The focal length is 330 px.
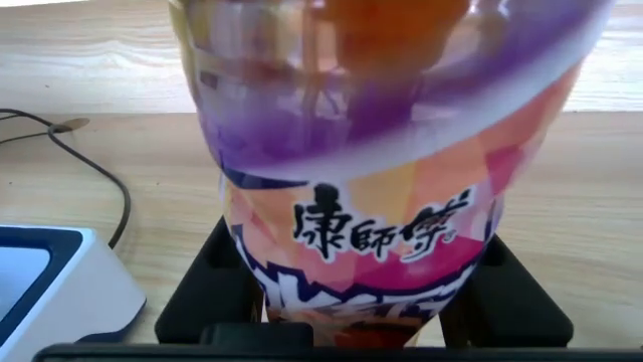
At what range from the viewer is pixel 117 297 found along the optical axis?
17.7cm

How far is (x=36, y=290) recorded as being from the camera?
14.6 centimetres

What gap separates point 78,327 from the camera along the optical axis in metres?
0.155

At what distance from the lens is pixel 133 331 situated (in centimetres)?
19.2

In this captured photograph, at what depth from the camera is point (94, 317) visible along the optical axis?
0.536ft

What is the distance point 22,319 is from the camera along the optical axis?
0.446 feet

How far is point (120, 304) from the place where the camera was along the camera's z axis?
179 mm
